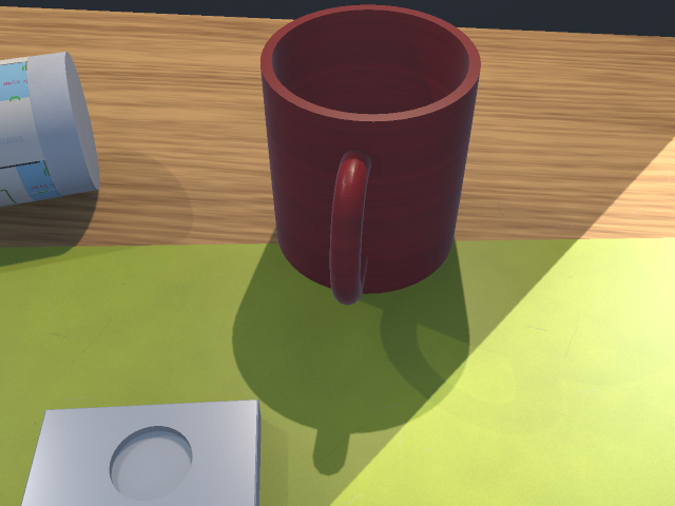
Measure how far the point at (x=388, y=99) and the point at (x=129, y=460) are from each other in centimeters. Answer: 17.6 centimeters.
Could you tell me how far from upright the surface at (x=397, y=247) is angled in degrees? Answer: 1 degree.
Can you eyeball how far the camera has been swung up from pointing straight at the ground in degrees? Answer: 45 degrees.
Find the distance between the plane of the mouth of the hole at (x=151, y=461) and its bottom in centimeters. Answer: 0.3 centimeters.
